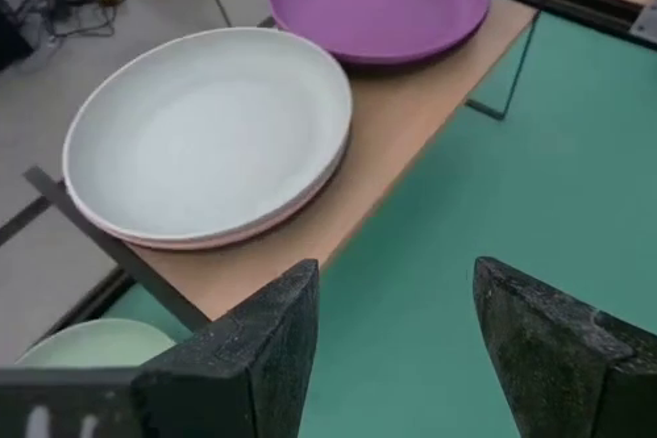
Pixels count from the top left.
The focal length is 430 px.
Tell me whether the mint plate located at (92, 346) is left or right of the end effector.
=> left
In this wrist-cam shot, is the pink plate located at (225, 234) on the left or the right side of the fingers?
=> left
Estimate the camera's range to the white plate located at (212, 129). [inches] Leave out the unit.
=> 12.5
